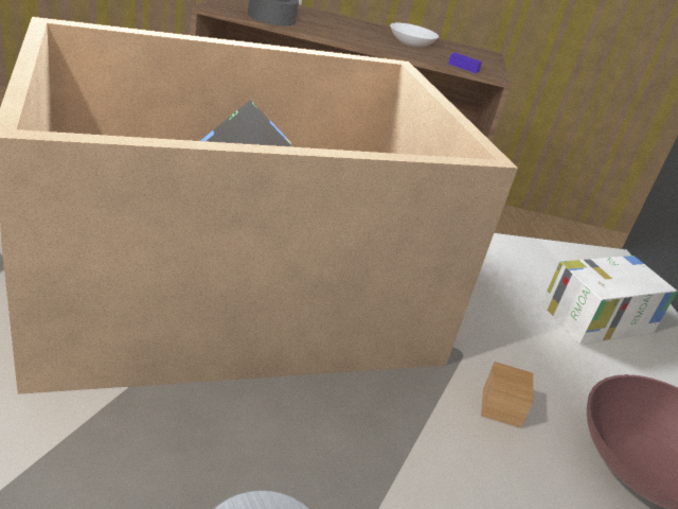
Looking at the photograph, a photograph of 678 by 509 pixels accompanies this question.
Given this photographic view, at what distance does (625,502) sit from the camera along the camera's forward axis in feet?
1.77

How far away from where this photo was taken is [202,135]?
2.316 feet

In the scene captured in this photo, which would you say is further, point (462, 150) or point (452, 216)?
point (462, 150)

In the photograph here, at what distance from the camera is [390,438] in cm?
55.4

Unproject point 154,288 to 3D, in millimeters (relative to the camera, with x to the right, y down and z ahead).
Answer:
(-141, 26, 503)

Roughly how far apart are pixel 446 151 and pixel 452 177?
109mm

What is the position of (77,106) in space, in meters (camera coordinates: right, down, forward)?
(-0.257, -0.146, 0.655)

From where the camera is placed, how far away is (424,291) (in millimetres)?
581

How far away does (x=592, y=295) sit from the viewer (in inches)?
27.38

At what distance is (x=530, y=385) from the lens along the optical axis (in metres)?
0.59

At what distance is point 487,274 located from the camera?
80.8 centimetres

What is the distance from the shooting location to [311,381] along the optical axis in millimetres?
595

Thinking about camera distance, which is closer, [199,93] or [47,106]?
[47,106]

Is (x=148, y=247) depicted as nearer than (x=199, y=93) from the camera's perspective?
Yes

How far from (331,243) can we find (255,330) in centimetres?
10.2

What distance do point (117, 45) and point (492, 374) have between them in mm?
472

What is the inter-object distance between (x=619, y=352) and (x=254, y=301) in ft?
1.41
